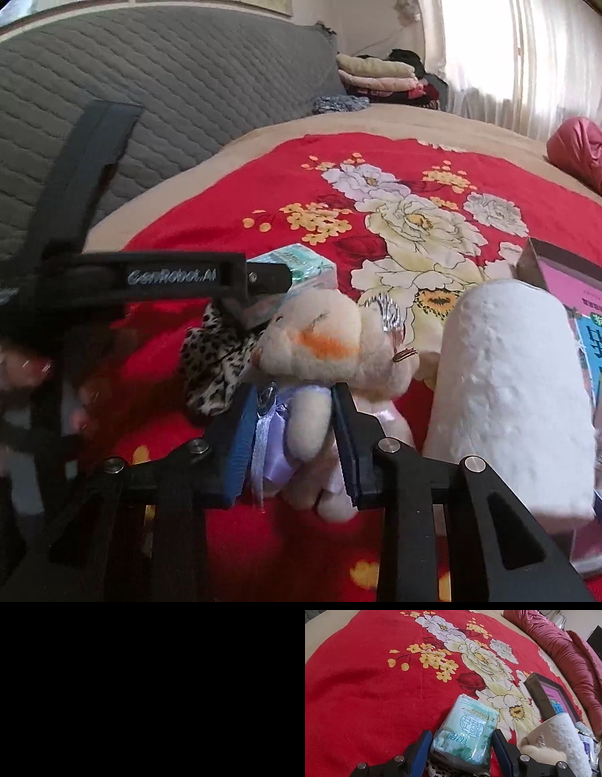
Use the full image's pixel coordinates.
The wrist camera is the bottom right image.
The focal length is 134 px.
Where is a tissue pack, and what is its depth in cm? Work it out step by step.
Location: (467, 732)
Edges: (442, 723), (491, 746)
Span in the image = sqrt((491 - 442)**2 + (746 - 723)**2) = 54 px
True span ~ 5.0 cm
Depth = focal length * true span / span in the image = 134 * 5.0 / 54 = 12.4 cm
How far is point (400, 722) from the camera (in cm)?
13.0
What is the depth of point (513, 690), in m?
0.265
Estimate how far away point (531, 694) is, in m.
0.298
